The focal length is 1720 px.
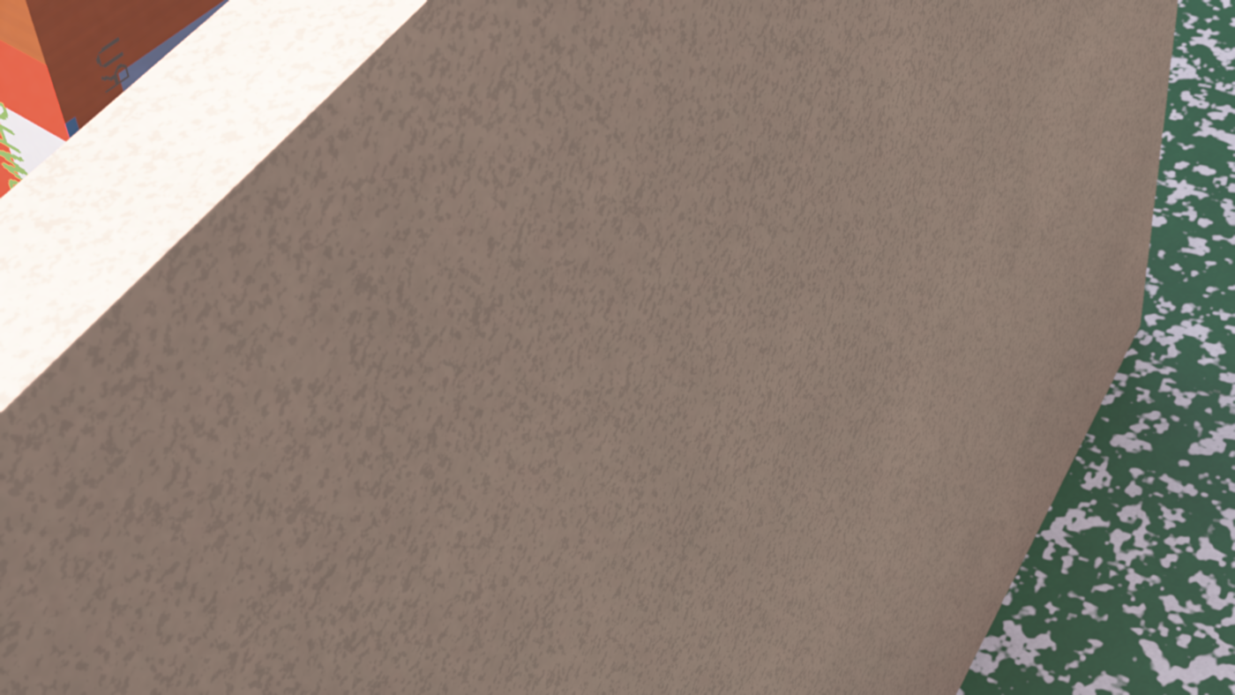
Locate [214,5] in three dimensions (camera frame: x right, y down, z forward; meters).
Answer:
(-0.040, -0.034, 0.171)

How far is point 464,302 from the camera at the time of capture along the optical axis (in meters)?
0.133

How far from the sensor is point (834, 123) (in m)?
0.190

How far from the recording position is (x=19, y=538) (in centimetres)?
9.8

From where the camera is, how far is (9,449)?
9.5 centimetres

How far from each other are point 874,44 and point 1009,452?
134 mm

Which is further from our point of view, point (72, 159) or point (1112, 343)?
point (1112, 343)

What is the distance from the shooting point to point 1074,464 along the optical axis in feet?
1.194

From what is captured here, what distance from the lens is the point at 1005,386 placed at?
294 mm

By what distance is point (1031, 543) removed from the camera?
351 millimetres

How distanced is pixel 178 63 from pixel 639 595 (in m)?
0.084

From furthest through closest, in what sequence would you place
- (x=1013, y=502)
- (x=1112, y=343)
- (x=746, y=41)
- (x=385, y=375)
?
1. (x=1112, y=343)
2. (x=1013, y=502)
3. (x=746, y=41)
4. (x=385, y=375)

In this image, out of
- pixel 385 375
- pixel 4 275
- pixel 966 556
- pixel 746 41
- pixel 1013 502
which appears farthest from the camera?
pixel 1013 502

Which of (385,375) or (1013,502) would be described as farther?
(1013,502)

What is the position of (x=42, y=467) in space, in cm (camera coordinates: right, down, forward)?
(-3.3, 0.7, 9.8)

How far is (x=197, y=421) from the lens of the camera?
0.109 metres

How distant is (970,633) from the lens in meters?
0.324

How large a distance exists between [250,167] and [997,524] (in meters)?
0.235

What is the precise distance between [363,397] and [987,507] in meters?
0.203

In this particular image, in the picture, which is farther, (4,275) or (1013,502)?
(1013,502)

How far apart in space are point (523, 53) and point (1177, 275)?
0.302m

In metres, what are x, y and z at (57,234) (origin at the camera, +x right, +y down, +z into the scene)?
(-0.034, -0.007, 0.104)

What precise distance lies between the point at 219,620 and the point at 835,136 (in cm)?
10.0
